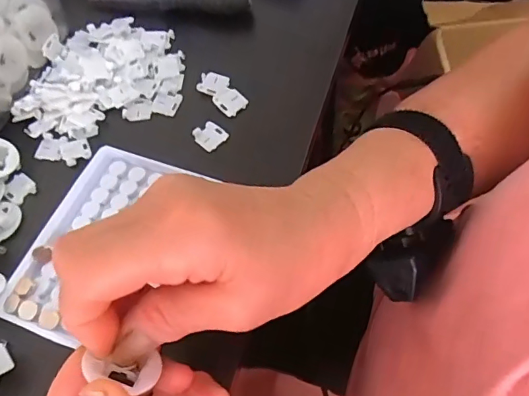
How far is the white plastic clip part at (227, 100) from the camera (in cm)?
35.1
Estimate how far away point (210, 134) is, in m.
0.336
